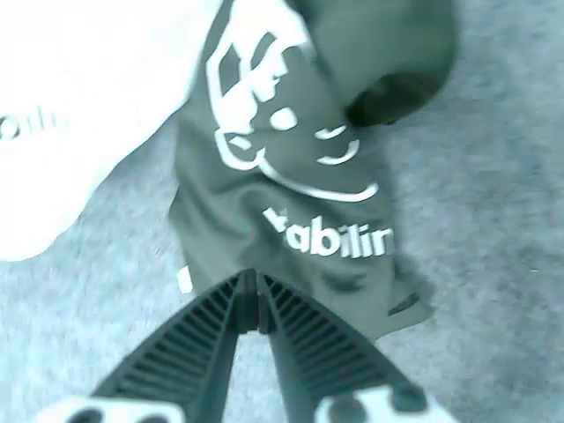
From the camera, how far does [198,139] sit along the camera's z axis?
19.5cm

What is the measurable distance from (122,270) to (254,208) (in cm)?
8.5

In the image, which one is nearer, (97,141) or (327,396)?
(327,396)

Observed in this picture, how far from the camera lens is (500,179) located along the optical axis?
0.723ft

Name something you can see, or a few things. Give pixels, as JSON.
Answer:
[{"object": "white shirt", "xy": [80, 115]}]

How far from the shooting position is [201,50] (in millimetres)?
181

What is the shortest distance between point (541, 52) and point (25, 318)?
1.016 feet

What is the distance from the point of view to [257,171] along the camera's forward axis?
0.625ft

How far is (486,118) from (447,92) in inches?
1.02

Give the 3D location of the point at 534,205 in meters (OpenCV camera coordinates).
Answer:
(0.148, -0.001, 0.229)

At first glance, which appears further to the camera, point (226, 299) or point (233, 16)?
point (233, 16)

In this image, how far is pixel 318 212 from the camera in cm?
19.5

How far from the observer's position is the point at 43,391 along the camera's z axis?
234mm

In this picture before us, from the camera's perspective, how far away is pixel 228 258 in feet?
0.655

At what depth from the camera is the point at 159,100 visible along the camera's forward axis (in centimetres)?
18.5

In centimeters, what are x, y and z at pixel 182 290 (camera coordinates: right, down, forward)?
(-5.0, 4.5, 22.1)

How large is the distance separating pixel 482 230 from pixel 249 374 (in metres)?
0.156

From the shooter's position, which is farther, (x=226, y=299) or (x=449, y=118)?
(x=449, y=118)
